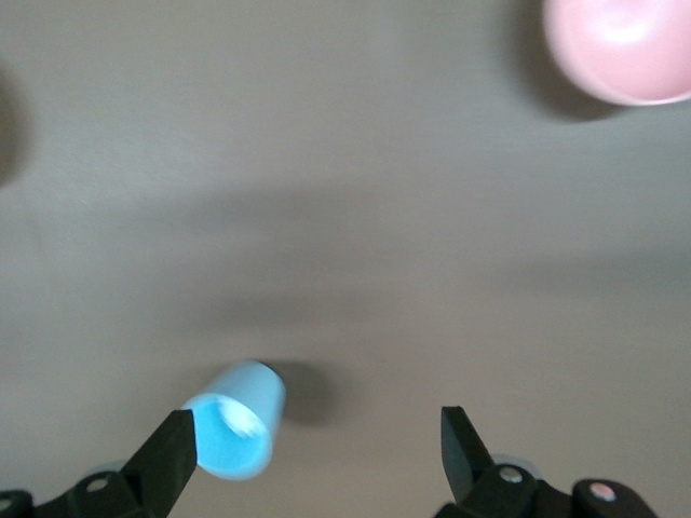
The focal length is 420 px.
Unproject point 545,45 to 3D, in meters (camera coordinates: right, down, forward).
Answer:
(0.151, -0.165, 0.317)

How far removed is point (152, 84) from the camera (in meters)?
0.366

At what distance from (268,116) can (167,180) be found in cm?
11.3

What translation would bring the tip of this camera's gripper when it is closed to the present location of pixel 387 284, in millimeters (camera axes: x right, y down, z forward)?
(47, -38, 226)

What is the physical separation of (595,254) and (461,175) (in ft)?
0.442

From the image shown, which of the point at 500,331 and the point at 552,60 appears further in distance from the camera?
the point at 500,331

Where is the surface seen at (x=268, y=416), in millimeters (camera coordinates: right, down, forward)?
(-69, 134, 360)

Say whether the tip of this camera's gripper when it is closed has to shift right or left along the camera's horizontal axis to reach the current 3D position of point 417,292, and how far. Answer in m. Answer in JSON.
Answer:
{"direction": "right", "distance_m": 0.075}

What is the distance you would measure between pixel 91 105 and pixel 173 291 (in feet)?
0.611

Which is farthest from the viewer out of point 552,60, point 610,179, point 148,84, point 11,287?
point 11,287

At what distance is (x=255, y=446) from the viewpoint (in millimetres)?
364

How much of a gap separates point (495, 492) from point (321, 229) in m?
0.304

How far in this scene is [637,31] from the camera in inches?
12.03

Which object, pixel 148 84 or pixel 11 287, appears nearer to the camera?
pixel 148 84

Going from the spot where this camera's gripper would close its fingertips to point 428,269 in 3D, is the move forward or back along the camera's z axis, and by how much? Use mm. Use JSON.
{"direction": "forward", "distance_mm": 217}

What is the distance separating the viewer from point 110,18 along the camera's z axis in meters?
0.355

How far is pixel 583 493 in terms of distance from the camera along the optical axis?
9.6cm

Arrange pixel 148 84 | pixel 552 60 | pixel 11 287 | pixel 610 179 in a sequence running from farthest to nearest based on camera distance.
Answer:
1. pixel 11 287
2. pixel 148 84
3. pixel 610 179
4. pixel 552 60

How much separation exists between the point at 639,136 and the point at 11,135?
1.819 feet

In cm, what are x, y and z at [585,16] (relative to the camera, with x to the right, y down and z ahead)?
(17.4, -17.9, 30.3)

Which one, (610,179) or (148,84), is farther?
(148,84)

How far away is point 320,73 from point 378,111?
0.058m

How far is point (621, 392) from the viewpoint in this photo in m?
0.387

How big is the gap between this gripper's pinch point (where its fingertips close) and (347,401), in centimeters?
27.7

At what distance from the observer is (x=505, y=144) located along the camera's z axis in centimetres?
34.3

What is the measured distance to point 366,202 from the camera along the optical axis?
37.2cm

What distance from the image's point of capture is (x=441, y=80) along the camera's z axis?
1.107 ft
